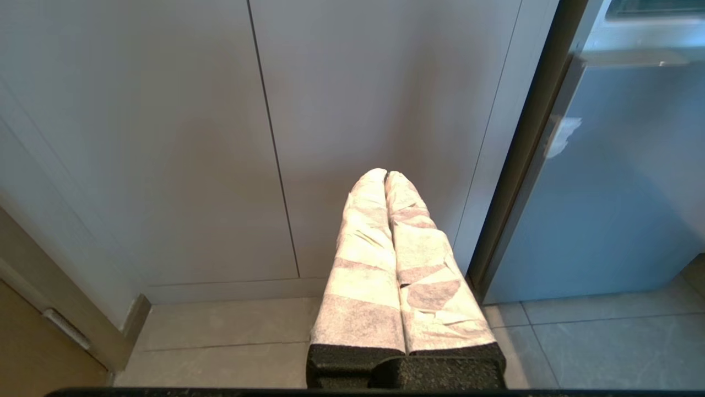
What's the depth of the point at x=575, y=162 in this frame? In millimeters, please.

763

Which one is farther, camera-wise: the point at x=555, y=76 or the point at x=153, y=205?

point at x=153, y=205

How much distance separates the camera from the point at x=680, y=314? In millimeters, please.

1121

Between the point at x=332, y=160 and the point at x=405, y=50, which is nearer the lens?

point at x=405, y=50

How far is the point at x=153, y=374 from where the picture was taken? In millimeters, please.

988

